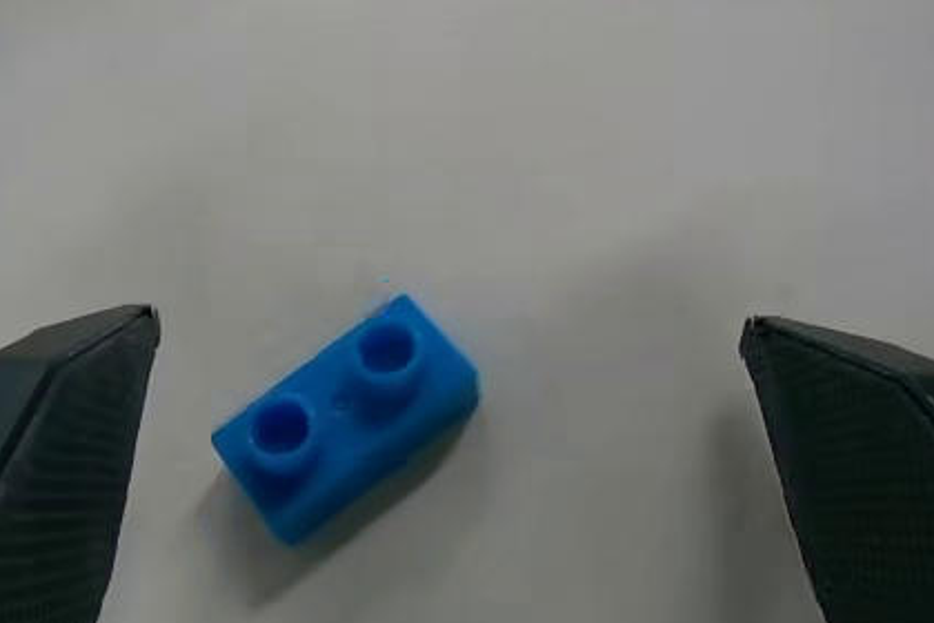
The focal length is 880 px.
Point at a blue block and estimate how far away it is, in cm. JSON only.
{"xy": [392, 383], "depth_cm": 10.4}
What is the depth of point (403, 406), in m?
0.106
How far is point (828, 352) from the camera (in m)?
0.086
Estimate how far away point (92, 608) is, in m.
0.078
